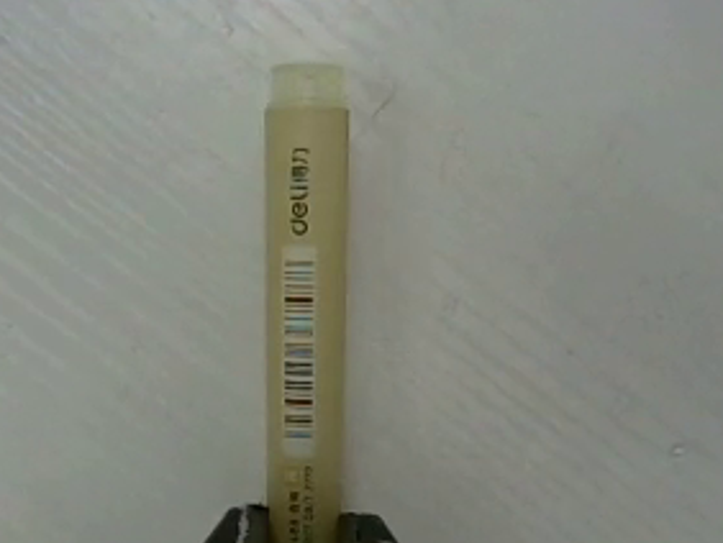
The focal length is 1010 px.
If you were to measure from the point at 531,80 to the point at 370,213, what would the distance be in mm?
31

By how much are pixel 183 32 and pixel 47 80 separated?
0.84 inches

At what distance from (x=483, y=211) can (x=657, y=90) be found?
0.032 metres

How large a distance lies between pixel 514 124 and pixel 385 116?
0.020 metres

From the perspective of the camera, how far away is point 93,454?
0.152 meters

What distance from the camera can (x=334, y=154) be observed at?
14.2 cm

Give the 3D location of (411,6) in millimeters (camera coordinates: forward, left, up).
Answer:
(156, -7, 39)

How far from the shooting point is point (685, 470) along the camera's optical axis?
0.529 ft

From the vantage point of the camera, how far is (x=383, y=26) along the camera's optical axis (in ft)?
0.512

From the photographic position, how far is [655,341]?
16.1 centimetres

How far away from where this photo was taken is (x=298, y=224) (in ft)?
0.455

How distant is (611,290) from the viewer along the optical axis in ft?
0.524

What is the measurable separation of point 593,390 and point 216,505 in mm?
62

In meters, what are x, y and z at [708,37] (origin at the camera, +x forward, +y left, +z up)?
(0.161, -0.052, 0.035)

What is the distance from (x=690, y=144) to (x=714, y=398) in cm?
4.0

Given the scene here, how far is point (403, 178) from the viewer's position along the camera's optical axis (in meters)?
0.156

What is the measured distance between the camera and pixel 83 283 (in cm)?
15.2

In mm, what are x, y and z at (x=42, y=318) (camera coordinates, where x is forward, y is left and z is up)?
(151, 48, -7)
